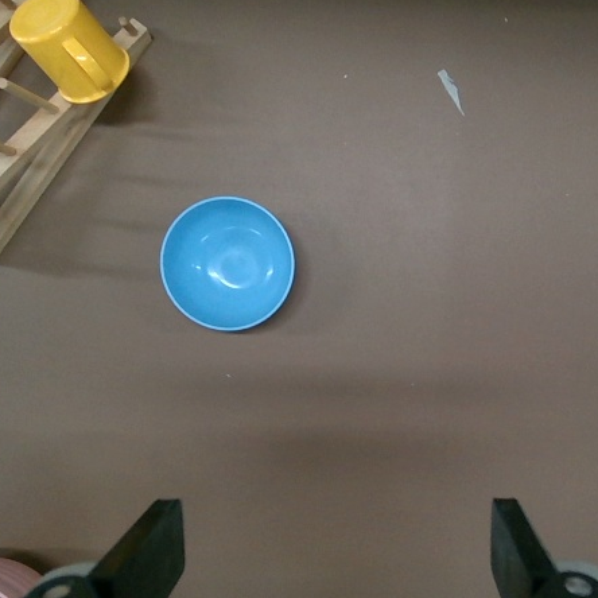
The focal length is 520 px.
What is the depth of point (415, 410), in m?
0.592
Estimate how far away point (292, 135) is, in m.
0.566
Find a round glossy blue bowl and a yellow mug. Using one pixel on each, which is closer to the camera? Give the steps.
Round glossy blue bowl: pixel (228, 260), depth ≈ 56.1 cm
Yellow mug: pixel (51, 24), depth ≈ 44.0 cm
Depths: 44.0 < 56.1
Closer: yellow mug
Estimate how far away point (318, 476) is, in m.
0.595
